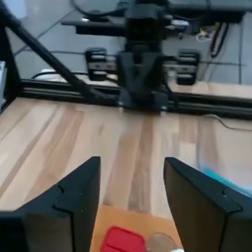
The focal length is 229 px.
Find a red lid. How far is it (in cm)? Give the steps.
Pixel: (122, 240)
Edges: (104, 238), (143, 238)
Size in pixels = 143 − 104 = 39 px
Physical size ≈ 4.6 cm
Depth = focal length × physical size / size in pixels = 229 × 4.6 / 39 = 27.0 cm
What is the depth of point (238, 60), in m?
3.03
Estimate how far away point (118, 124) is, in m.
0.56
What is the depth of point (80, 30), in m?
1.08
